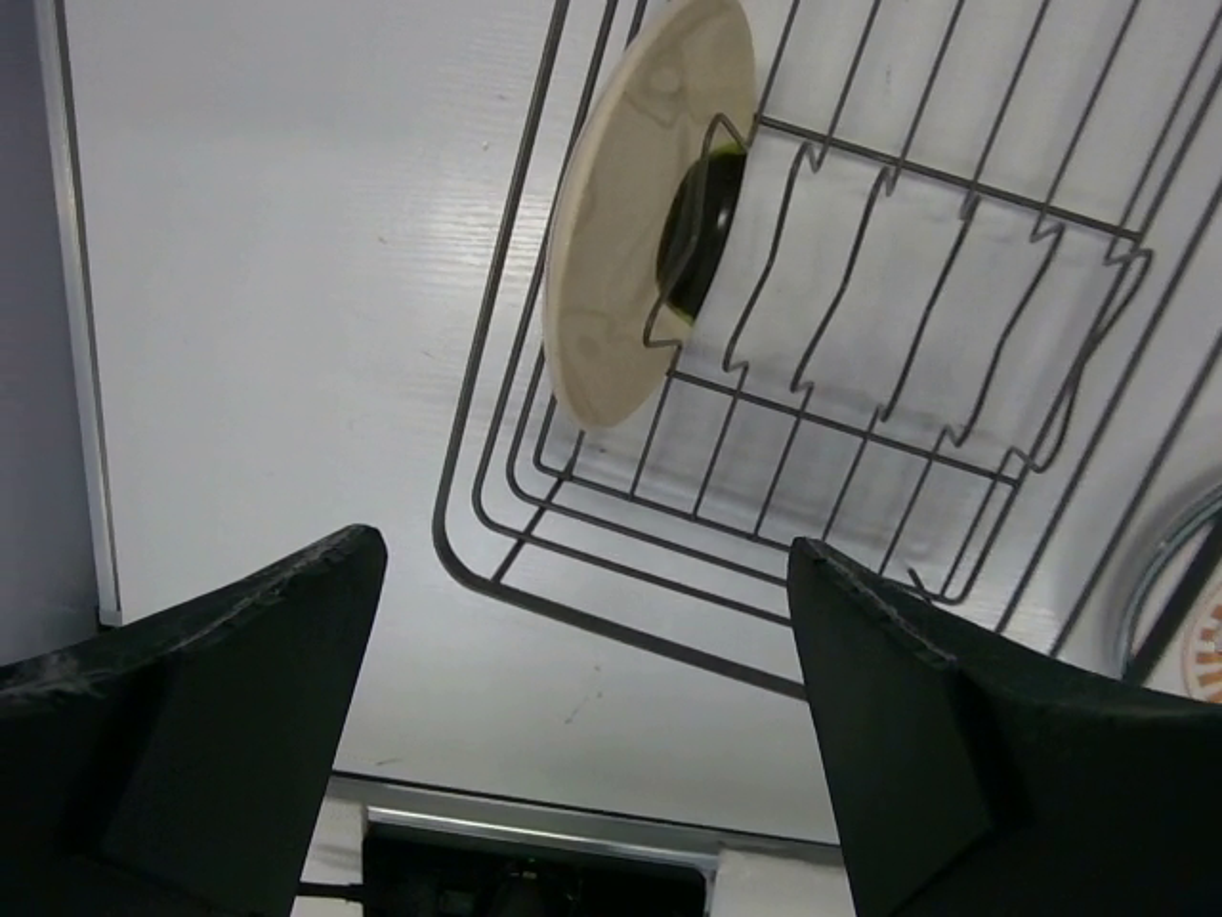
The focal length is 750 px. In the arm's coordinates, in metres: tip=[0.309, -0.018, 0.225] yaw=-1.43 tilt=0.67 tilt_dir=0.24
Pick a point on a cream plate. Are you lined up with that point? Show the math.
Cream plate: pixel (684, 75)
Going straight down, the gripper lands at: (637, 405)
Offset right in the picture ≈ 0.019 m
Offset up in the picture ≈ 0.118 m
Picture right, in the arm's axes = (cos(yaw), sin(yaw)) = (cos(-1.43), sin(-1.43)) = (0.140, -0.990)
Picture up, in the arm's axes = (-sin(yaw), cos(yaw)) = (0.990, 0.140)
Move = offset right × picture right + offset up × picture up = 0.019 × (0.140, -0.990) + 0.118 × (0.990, 0.140) = (0.119, -0.002) m
Target = tip + move = (0.309, -0.018) + (0.119, -0.002) = (0.428, -0.020) m
Distance to move = √(0.119² + (-0.002)²) = 0.119 m
Lined up (within 0.02 m)? 0.119 ≥ 0.02, so no
